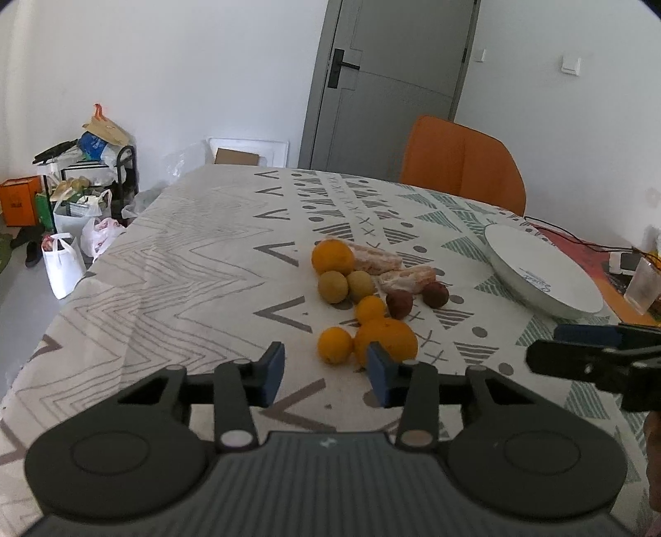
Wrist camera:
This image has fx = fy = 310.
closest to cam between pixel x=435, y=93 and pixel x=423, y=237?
Pixel x=423, y=237.

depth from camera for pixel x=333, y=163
Approx. 169.1 centimeters.

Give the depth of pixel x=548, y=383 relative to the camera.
Approx. 21.0 centimeters.

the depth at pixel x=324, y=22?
Approx. 120.1 centimeters.

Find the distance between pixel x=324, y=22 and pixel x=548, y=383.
Approx. 174.8 centimeters.

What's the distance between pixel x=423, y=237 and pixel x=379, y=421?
Approx. 27.3 centimeters.

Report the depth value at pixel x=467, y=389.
Approx. 8.4 centimeters.

